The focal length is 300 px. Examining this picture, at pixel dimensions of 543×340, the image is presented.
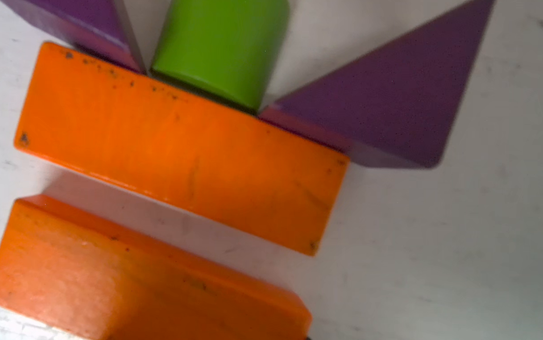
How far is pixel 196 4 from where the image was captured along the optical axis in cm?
7.9

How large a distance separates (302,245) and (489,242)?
7.1 centimetres

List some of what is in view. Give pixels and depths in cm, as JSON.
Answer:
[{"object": "green cylinder", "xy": [221, 23], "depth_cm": 7.9}]

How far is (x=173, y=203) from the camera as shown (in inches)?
3.09

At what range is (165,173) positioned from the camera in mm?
77

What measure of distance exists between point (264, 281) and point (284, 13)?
7.6cm

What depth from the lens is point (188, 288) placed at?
80 millimetres

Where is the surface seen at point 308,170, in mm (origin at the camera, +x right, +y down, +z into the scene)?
(9, 0, 87)

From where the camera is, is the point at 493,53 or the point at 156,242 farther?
the point at 493,53

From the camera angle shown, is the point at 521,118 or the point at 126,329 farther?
the point at 521,118

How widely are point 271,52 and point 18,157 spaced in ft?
0.28

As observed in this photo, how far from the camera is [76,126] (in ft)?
0.23

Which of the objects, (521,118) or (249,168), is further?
(521,118)

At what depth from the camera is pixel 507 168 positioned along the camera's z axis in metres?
0.12

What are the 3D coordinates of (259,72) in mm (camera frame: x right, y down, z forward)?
(-4, -25, 86)

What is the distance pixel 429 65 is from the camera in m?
0.08

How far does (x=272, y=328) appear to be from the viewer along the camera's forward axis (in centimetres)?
8.6

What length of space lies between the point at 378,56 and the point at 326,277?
6.4cm
